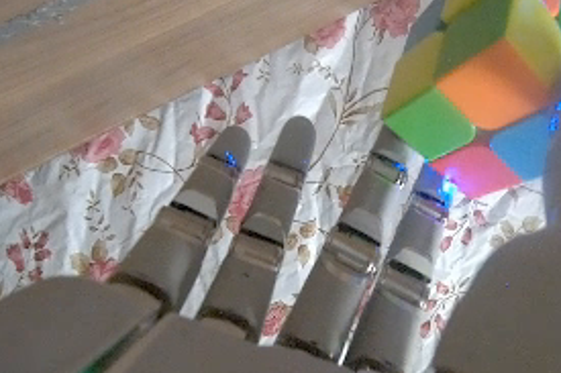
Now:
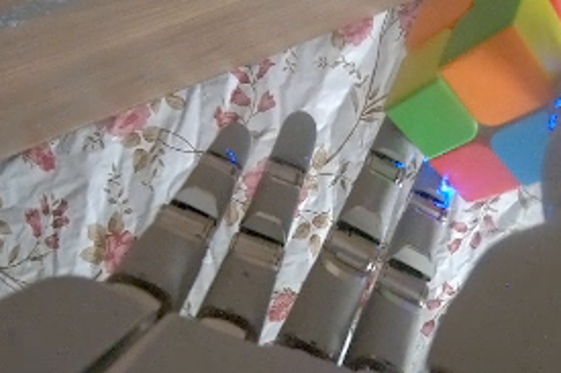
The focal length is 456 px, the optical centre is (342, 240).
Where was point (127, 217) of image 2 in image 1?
[110, 243]
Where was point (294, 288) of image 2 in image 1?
[288, 298]
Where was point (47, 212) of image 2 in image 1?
[28, 246]
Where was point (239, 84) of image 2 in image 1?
[213, 98]
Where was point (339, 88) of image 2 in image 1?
[316, 93]
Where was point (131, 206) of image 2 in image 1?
[113, 232]
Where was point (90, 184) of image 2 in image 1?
[69, 213]
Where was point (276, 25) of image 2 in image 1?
[243, 36]
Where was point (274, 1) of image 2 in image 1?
[236, 12]
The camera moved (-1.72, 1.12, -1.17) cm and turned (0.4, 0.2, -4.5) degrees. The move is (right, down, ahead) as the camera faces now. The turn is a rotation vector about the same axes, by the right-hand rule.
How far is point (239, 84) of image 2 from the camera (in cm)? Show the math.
Match in image 1: (213, 98)
Lens distortion: small, but non-square pixels can throw off triangulation
Depth by eye ≈ 53.8 cm
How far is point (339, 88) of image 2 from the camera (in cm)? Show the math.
Match in image 1: (316, 93)
Lens distortion: small, but non-square pixels can throw off triangulation
Depth by eye ≈ 55.0 cm
